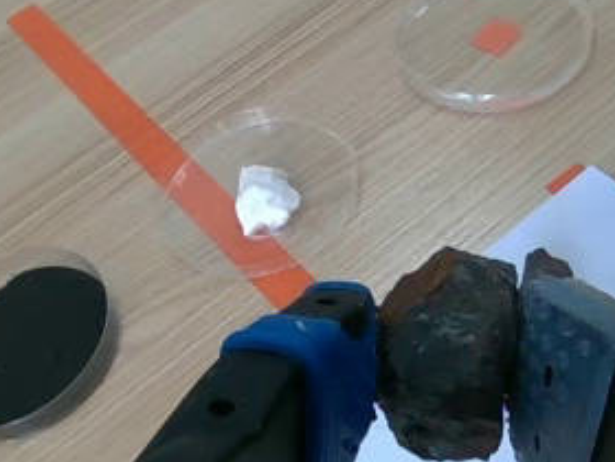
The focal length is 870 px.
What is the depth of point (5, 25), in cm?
49.7
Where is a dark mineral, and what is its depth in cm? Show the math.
Pixel: (449, 322)
Edges: (448, 249), (448, 458)
Size in pixels = 458 - 249 = 209 px
Real size ≈ 3.4 cm
Depth = focal length · real size / size in pixels = 870 · 3.4 / 209 = 14.2 cm
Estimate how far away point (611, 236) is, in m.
0.339
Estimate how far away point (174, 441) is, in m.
0.096
